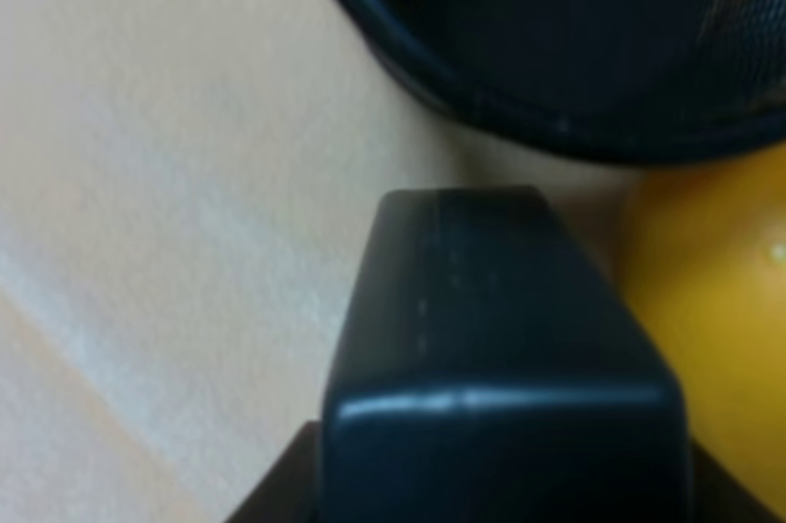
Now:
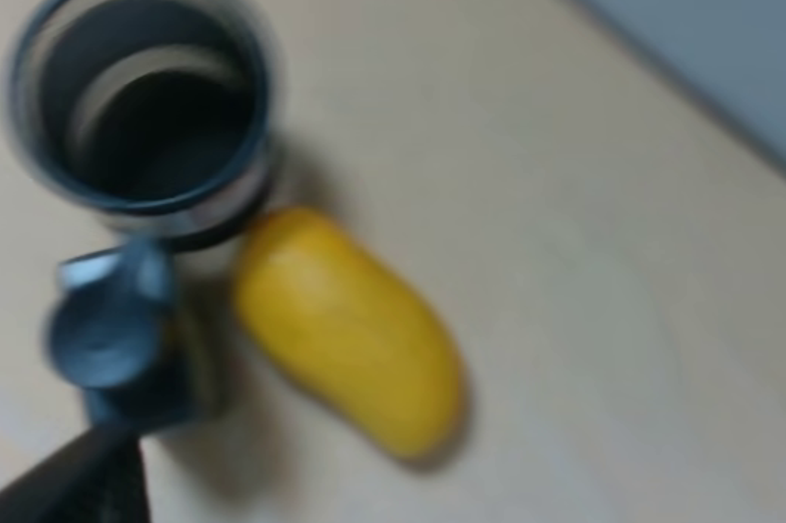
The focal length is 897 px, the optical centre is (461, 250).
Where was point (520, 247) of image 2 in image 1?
out of view
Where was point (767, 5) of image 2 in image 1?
out of view
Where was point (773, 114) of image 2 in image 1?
out of view
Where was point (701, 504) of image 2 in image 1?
out of view
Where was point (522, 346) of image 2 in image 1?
out of view
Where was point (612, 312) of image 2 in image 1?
out of view
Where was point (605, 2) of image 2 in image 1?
out of view
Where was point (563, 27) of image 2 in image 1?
out of view
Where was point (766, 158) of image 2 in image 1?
out of view
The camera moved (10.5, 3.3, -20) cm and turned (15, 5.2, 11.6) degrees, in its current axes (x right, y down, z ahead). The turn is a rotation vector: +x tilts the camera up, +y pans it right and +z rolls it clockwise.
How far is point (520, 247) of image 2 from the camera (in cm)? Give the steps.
In image 1: out of view, so can't triangulate
Estimated depth ≈ 42.3 cm
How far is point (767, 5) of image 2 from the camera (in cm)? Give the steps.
In image 1: out of view, so can't triangulate
Estimated depth ≈ 40.5 cm
